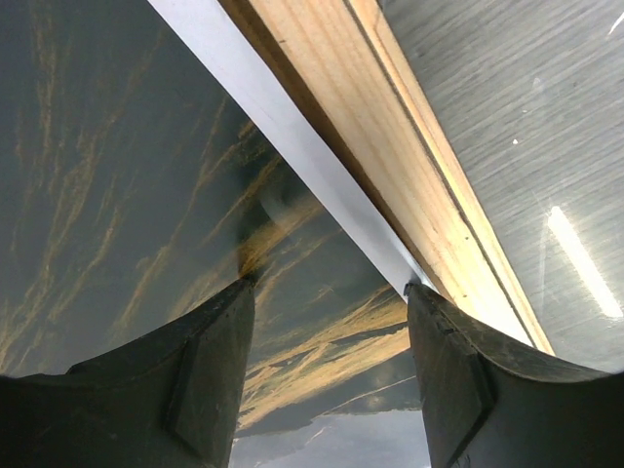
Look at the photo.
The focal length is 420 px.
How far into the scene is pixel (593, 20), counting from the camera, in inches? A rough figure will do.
4
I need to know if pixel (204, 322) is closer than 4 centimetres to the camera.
no
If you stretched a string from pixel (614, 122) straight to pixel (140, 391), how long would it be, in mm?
128
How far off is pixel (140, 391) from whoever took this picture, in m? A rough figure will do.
0.06
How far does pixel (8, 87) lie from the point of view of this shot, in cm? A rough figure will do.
11
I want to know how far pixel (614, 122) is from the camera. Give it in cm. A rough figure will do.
11
